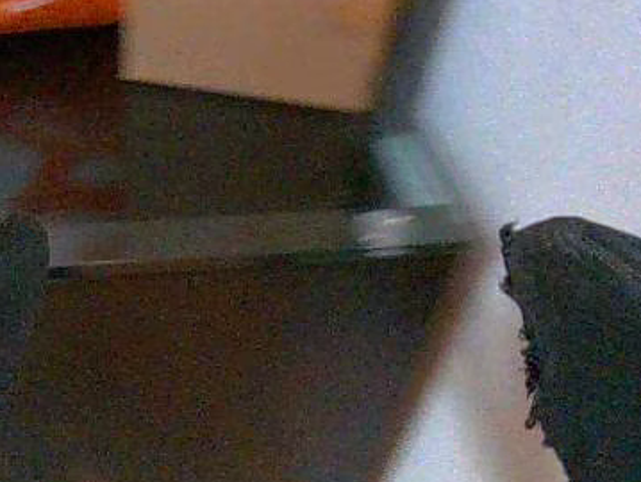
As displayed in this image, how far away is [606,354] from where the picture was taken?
0.285ft

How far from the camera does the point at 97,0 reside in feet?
1.56

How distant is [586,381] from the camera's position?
9.1cm

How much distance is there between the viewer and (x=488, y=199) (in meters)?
0.45

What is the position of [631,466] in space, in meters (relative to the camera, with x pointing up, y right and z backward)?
(-0.024, 0.032, -0.083)

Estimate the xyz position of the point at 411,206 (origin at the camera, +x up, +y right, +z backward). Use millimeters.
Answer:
(22, 54, -444)

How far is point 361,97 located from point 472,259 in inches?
5.46

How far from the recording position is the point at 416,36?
477mm

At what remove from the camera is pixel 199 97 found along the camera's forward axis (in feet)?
1.60

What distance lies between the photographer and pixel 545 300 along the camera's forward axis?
9.9 centimetres

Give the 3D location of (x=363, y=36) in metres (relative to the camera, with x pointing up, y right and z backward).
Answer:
(0.134, 0.027, -0.465)

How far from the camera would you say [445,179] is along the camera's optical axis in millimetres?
470

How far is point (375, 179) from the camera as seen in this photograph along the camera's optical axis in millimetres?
457
